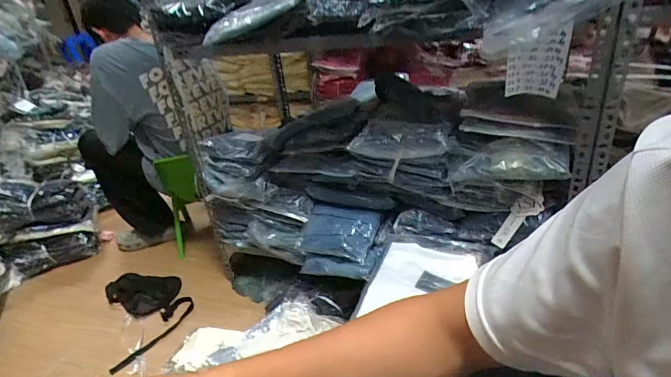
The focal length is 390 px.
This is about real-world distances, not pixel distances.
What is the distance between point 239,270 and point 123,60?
29.15 inches

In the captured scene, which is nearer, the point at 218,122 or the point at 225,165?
the point at 225,165

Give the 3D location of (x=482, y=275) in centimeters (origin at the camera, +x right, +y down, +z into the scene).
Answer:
(13.2, 7.9, 35.6)

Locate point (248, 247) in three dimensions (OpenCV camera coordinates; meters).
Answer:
(-0.264, 0.179, 1.201)

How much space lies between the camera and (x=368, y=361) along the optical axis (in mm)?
358

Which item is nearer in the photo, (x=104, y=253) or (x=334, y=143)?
(x=334, y=143)

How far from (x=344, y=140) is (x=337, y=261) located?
0.315 metres

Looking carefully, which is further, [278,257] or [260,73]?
[260,73]

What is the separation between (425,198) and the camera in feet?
3.113

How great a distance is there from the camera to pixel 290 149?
1112mm

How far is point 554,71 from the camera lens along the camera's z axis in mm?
720

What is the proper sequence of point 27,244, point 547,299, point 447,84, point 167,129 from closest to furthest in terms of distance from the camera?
point 547,299, point 167,129, point 27,244, point 447,84

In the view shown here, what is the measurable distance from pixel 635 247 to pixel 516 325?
0.120 meters

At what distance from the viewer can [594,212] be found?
0.258 meters

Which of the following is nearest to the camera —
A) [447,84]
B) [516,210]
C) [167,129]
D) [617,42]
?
[617,42]

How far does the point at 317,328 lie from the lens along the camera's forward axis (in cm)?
102.5

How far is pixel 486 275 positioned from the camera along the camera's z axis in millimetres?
349

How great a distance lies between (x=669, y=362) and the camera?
0.222m

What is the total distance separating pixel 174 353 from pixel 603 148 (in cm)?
114.7

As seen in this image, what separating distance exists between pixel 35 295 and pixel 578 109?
1.671 meters

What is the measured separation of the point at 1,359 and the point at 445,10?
148.4cm

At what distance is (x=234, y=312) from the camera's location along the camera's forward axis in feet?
3.939

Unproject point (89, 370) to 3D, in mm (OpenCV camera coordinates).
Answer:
(-654, 483, 1047)
